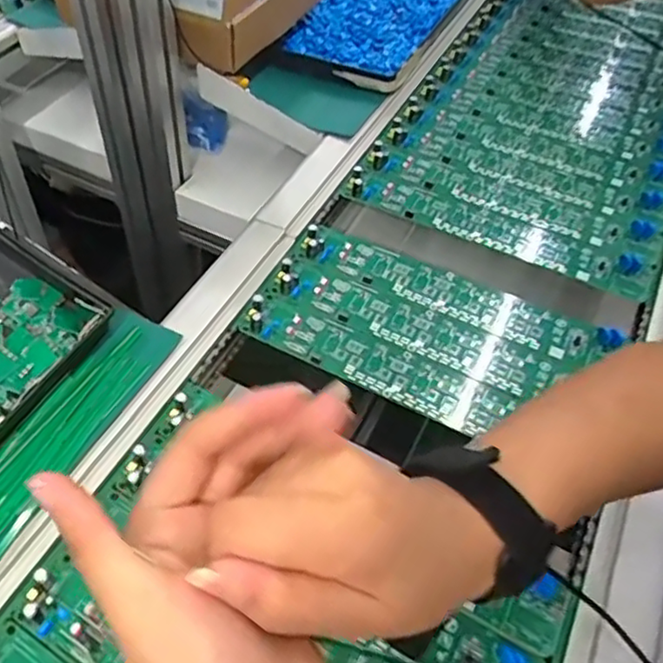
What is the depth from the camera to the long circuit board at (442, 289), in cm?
54.4
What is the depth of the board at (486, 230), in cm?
60.3
